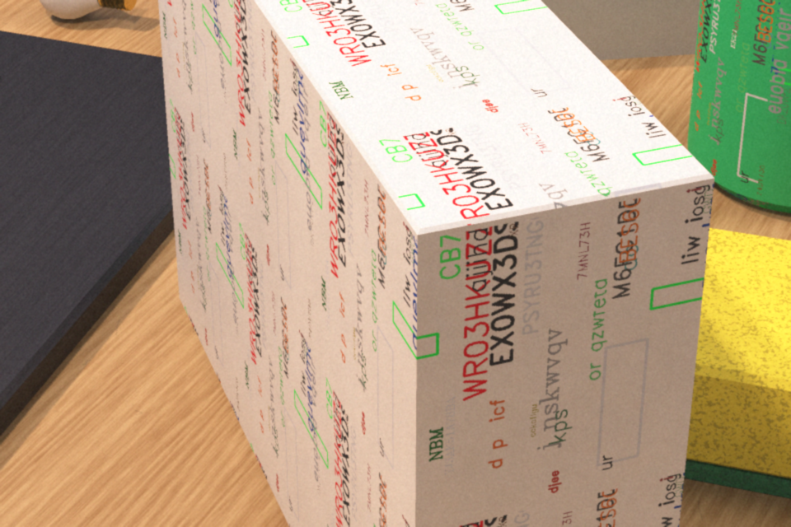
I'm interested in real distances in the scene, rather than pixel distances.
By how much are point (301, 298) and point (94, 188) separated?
20.0cm

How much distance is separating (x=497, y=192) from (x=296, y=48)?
2.86 inches

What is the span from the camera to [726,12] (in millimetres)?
624

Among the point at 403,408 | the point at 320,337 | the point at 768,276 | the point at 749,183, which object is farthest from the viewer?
the point at 749,183

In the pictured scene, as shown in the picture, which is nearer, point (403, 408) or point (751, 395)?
point (403, 408)

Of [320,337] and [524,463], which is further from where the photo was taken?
[320,337]

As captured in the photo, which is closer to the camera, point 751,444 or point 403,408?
point 403,408

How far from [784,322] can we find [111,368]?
7.61 inches

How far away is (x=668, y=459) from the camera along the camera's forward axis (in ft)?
1.368

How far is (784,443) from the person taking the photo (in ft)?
1.697

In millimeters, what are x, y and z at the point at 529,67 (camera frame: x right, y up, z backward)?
(28, 42, -418)

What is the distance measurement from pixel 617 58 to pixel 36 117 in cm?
21.8

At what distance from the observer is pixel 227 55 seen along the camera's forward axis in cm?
48.3

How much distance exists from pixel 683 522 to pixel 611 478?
0.112m

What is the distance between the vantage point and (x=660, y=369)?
1.320ft

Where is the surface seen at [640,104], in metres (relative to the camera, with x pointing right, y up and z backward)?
(0.050, 0.032, -0.404)

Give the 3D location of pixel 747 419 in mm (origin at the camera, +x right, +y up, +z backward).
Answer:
(92, -41, -517)

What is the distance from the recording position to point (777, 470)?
1.714ft

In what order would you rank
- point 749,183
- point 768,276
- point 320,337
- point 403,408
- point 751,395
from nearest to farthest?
point 403,408, point 320,337, point 751,395, point 768,276, point 749,183

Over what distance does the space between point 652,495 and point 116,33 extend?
1.317ft

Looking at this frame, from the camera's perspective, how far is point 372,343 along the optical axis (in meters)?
0.407

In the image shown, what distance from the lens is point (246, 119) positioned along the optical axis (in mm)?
477

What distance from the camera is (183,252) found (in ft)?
1.924
